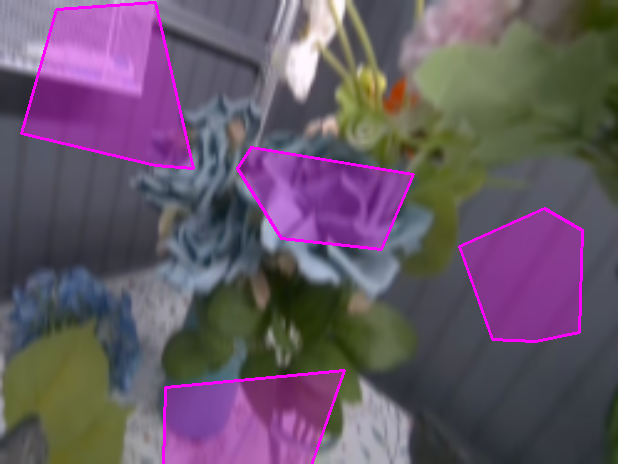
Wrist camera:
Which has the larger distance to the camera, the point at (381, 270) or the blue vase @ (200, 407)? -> The blue vase @ (200, 407)
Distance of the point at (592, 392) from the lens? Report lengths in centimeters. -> Approximately 62.4 cm
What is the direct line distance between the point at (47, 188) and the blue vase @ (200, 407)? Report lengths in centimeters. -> Approximately 38.9 cm
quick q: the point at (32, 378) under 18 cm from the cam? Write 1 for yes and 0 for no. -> 0
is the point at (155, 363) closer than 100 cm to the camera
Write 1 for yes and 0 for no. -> 1
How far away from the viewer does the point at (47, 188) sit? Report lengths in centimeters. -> Approximately 50.2 cm
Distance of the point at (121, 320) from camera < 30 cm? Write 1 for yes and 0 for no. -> 0
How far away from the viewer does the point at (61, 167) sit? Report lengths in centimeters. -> Approximately 50.5 cm
